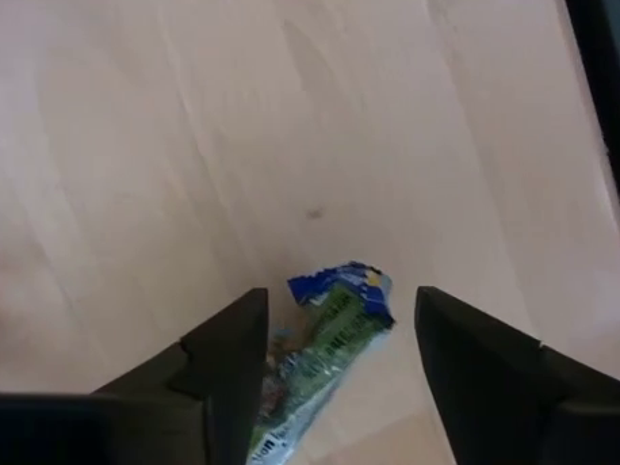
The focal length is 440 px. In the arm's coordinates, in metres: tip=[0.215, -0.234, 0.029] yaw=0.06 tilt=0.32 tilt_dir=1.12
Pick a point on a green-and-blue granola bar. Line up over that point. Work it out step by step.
Green-and-blue granola bar: pixel (318, 338)
Going straight down, the gripper lands at: (319, 297)
Offset right in the image ≈ -0.002 m
Offset up in the image ≈ -0.010 m
Image right, in the arm's axes = (cos(yaw), sin(yaw)) = (cos(0.06), sin(0.06)) = (0.998, 0.060)
Image up, in the arm's axes = (-sin(yaw), cos(yaw)) = (-0.060, 0.998)
Move = offset right * image right + offset up * image up = -0.002 * (0.998, 0.060) + (-0.010) * (-0.060, 0.998) = (-0.001, -0.010) m
Goal = tip + move = (0.215, -0.234) + (-0.001, -0.010) = (0.214, -0.244) m
Length of the move = sqrt((-0.001)^2 + (-0.010)^2) = 0.010 m
Lined up already (within 0.02 m)? 0.010 < 0.02, so yes
